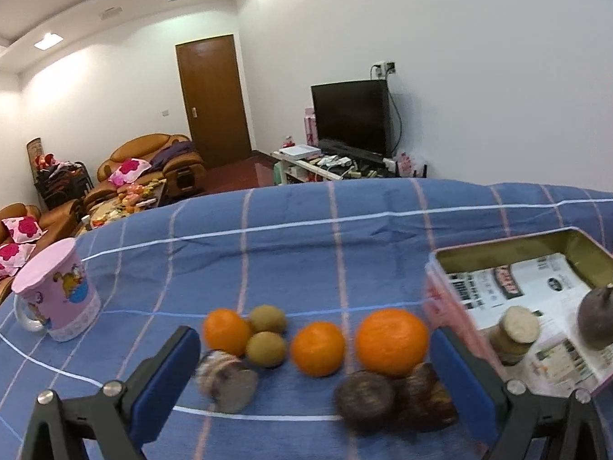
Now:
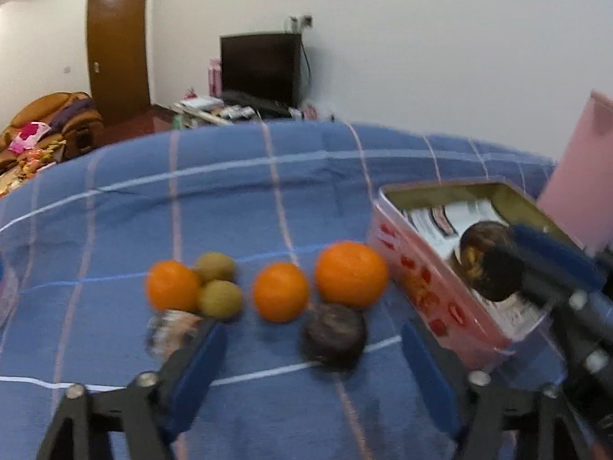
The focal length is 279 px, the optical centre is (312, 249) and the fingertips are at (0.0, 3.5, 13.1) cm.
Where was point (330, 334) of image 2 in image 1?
[356, 400]
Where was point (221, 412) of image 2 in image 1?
[234, 442]
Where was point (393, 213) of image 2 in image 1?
[440, 279]
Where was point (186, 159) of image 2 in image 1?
[258, 217]
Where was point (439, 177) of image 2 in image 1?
[508, 231]
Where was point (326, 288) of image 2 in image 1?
[362, 354]
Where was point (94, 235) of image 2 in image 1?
[171, 276]
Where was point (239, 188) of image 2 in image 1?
[301, 247]
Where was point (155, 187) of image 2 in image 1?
[228, 240]
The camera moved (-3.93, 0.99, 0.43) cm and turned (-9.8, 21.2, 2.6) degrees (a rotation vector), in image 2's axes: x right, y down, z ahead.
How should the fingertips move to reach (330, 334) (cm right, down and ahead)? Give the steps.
Match in image 1: (356, 400)
Lens distortion: large, but it mostly cancels out here
Corrected for the turn = (356, 400) rotated by (9.8, -21.2, -2.6) degrees = (257, 344)
Parallax in x = 257 - 330 = -73 px
Pixels from centre = 257 - 312 = -55 px
Depth = (focal length × move right - pixels from centre × move ahead) / parallax = (279 × (-3.93) - (-55) × 0.43) / (-73) = (-1096.47 - (-23.65)) / (-73) = -1072.82 / (-73) = 14.7 cm
Right of the camera = (x - centre x) × depth / focal length = (330 - 312) × 14.7 / 279 = 0.9 cm
Down from the camera = (y - centre y) × depth / focal length = (334 - 249) × 14.7 / 279 = 4.5 cm
From the fingertips = (right, down, depth) - fingertips = (0.9, 4.5, 14.7) - (0.0, 3.5, 13.1) = (0.9, 1.0, 1.6) cm
Between the fingers? maybe
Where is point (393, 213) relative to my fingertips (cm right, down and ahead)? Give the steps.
Match in image 1: (440, 279)
Lens distortion: too large to triangulate
Depth ≈ 18.8 cm
Right of the camera ≈ 5.6 cm
Down from the camera ≈ -2.5 cm
From the fingertips = (right, down, depth) - fingertips = (5.6, -2.5, 18.8) - (0.0, 3.5, 13.1) = (5.6, -6.0, 5.7) cm
Between the fingers? no
